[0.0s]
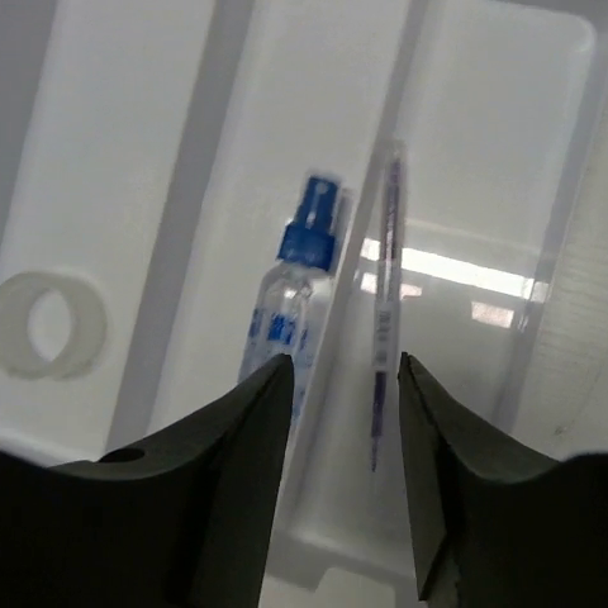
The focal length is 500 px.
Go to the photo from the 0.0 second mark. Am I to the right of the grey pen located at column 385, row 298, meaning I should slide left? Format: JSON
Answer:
{"result": false}
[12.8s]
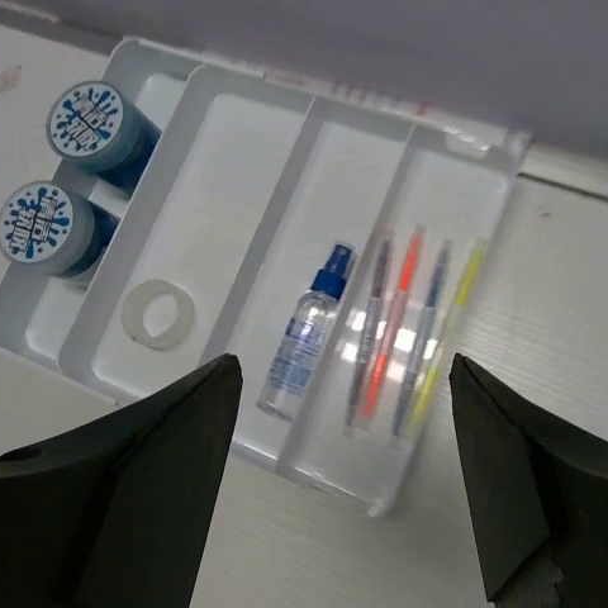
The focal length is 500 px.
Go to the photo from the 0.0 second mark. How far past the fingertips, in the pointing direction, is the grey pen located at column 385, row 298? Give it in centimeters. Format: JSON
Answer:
{"result_cm": 6.3}
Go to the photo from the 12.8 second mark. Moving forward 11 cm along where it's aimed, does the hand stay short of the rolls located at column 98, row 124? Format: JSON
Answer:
{"result": true}
